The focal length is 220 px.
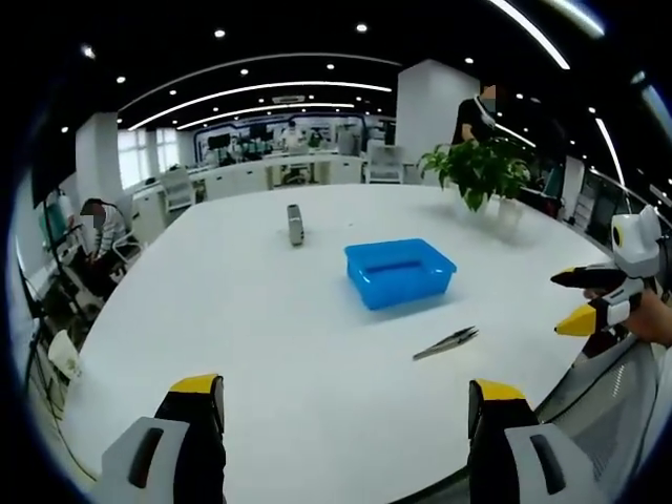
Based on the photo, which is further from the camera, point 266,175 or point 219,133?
point 219,133

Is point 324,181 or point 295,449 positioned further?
point 324,181

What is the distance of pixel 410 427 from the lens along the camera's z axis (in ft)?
0.603

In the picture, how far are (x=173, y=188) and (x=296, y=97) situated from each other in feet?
13.194

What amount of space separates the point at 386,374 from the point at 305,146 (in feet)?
16.565

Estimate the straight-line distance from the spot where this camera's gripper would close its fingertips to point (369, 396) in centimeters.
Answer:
13.1

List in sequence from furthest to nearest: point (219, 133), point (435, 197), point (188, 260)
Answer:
point (219, 133)
point (435, 197)
point (188, 260)

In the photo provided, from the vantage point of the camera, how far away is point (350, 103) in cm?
440.9

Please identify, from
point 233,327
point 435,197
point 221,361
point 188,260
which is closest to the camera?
point 221,361

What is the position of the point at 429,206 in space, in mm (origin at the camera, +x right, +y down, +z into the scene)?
(331, -271, 834)

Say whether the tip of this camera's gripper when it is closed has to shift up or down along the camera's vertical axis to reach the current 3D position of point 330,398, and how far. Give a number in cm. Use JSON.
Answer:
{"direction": "down", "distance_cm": 7.9}

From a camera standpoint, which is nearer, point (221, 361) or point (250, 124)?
point (221, 361)

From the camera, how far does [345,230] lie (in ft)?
1.922

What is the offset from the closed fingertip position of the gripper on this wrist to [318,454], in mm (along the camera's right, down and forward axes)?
(-32, 117, 44)

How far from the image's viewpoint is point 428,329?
0.302m

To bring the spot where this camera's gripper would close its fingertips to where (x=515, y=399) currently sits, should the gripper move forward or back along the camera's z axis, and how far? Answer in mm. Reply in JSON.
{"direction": "back", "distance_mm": 50}

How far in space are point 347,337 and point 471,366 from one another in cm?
17.6

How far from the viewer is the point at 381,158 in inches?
101.84

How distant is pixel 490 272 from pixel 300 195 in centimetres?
77.4

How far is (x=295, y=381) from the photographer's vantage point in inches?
9.04

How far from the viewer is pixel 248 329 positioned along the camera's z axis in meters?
0.291

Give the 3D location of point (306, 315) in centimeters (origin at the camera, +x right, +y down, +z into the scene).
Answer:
(-6.3, 6.4, 32.2)

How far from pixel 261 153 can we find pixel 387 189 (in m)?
4.777

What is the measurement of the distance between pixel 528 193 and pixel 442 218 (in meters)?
1.319

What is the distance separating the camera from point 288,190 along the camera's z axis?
3.203ft

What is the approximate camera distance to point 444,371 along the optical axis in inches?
9.52

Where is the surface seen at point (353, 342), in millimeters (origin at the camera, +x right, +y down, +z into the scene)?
(6, 93, 283)
